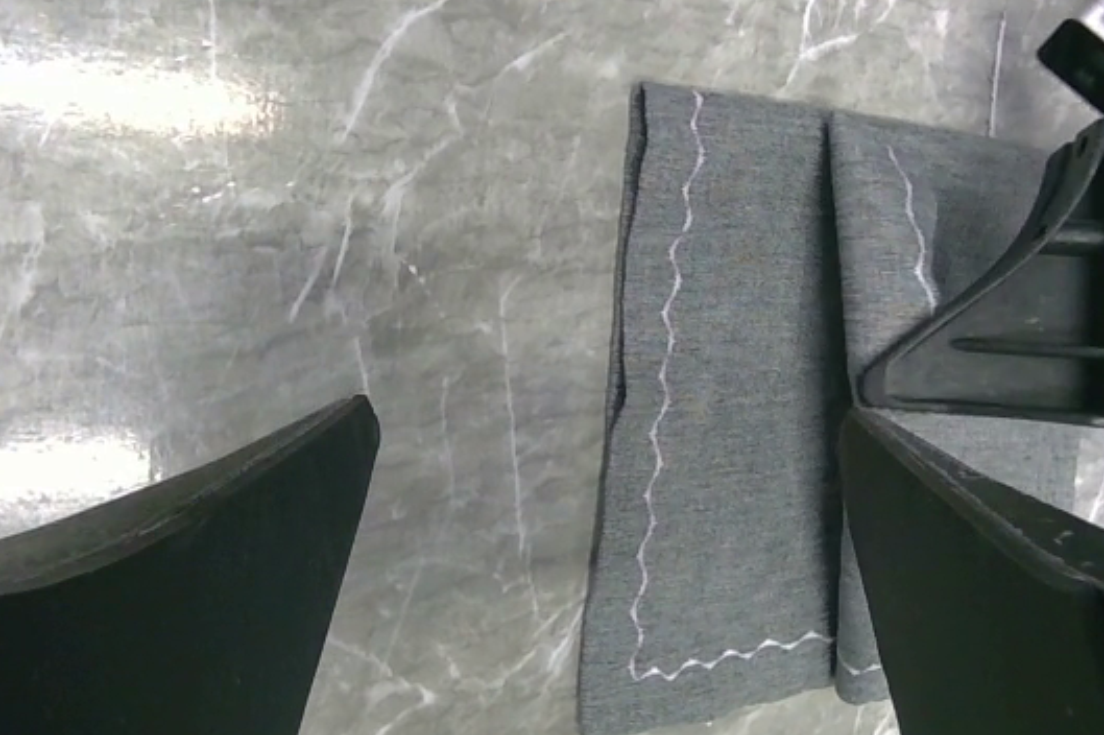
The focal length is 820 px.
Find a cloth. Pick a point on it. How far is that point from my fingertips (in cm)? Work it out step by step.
Where the fingertips would meet: at (603, 422), depth: about 14.9 cm
Cloth: at (794, 234), depth: about 32.5 cm
Ahead = object depth - fingertip depth = 32.5 - 14.9 = 17.6 cm
Right of the fingertips: about 6.9 cm
Down from the fingertips: about -5.3 cm
Total distance = sqrt(ahead^2 + right^2 + down^2) = sqrt(17.6^2 + 6.9^2 + (-5.3)^2) = 19.6 cm
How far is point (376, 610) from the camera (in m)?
0.270
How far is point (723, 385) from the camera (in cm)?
32.0
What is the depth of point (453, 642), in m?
0.284
